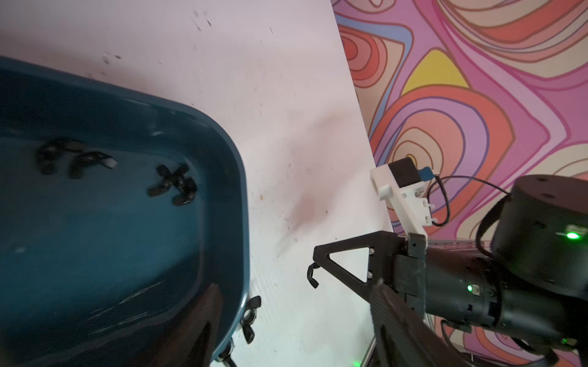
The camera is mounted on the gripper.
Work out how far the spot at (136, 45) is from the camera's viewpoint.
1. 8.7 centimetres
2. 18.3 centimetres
2.
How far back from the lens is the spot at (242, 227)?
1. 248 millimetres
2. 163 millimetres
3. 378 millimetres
2.
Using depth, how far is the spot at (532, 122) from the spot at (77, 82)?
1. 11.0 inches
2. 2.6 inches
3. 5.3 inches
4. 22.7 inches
4.
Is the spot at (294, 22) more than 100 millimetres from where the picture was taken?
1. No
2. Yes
2.
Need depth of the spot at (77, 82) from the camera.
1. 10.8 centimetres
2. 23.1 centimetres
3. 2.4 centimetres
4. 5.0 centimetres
1.
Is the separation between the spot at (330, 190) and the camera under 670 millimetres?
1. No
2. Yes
2.
